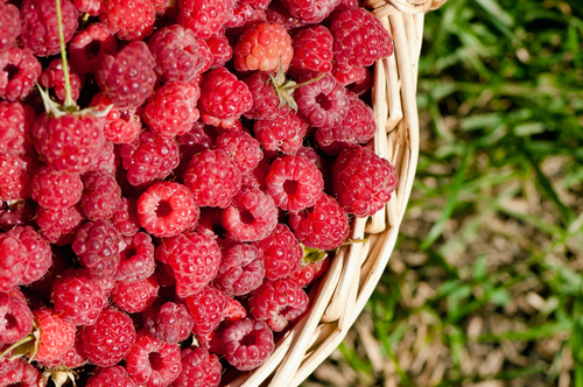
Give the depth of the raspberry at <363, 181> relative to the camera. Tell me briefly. Depth: 25.3 cm.
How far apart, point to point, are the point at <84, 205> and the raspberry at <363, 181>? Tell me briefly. ~8.2 cm
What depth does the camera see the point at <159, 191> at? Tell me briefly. It's roughly 24.2 cm from the lens.
